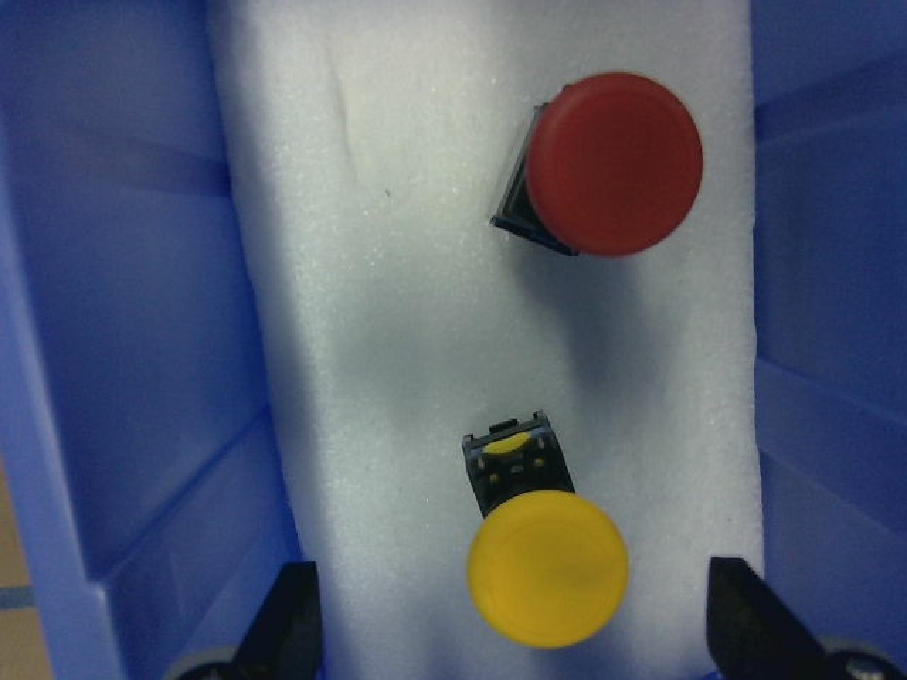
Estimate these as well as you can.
If the photo is trimmed a little at a time from the bottom, which of the yellow button at (549, 567) or the red button at (618, 163) gets cut off first?
Answer: The yellow button
If this photo were turned upside down, which would then appear higher in it: the yellow button at (549, 567) or the red button at (618, 163)?
Answer: The yellow button
If you ran np.fliplr on the photo, which side would the red button at (618, 163) appear on, right or left?
Answer: Left
